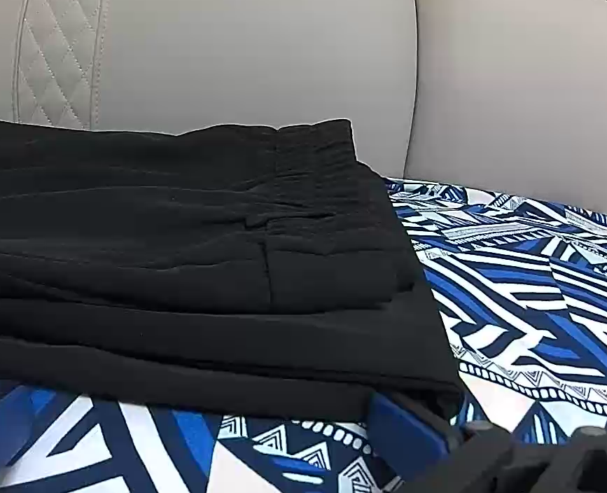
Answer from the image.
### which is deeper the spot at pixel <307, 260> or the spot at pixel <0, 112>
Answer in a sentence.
I think the spot at pixel <0, 112>.

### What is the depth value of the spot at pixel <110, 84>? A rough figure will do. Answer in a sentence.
It's roughly 431 millimeters from the lens.

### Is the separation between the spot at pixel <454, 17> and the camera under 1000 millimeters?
yes

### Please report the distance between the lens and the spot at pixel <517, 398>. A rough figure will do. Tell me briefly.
About 156 millimeters.

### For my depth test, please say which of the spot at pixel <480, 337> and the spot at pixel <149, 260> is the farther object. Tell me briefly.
The spot at pixel <480, 337>, by depth.

